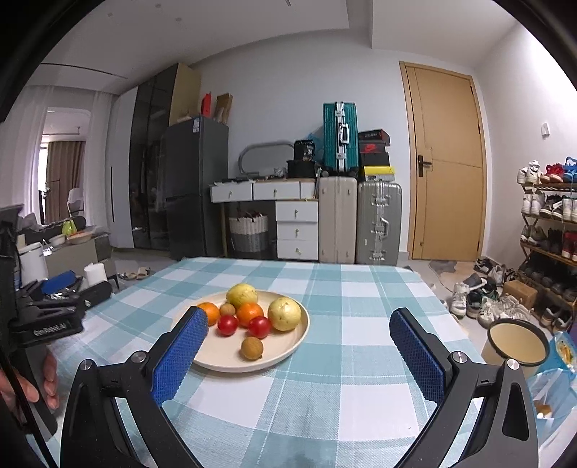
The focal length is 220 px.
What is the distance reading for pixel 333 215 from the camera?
167.9 centimetres

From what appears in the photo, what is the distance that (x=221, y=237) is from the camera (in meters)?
2.161

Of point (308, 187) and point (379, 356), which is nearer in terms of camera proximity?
point (379, 356)

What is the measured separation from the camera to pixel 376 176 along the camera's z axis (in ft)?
5.392

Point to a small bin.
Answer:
[518, 341]

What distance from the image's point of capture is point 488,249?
1.751 meters

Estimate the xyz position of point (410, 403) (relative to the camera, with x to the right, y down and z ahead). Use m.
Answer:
(0.114, 0.157, 0.163)

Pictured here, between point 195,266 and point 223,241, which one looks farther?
point 223,241

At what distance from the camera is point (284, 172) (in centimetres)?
192.4

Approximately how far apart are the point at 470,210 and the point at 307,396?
2.473m

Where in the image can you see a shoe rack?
[548,234]

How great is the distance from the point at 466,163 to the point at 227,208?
2.525m

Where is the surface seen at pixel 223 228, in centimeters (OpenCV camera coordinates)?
(-73.5, -20.5, 206.5)

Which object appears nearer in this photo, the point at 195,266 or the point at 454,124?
the point at 195,266

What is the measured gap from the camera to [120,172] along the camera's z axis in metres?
2.139

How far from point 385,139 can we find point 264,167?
119.5 centimetres

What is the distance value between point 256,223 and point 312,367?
5.546 ft

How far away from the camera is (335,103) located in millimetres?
1493

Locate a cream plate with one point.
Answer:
[288,345]

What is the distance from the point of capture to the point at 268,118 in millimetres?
2052
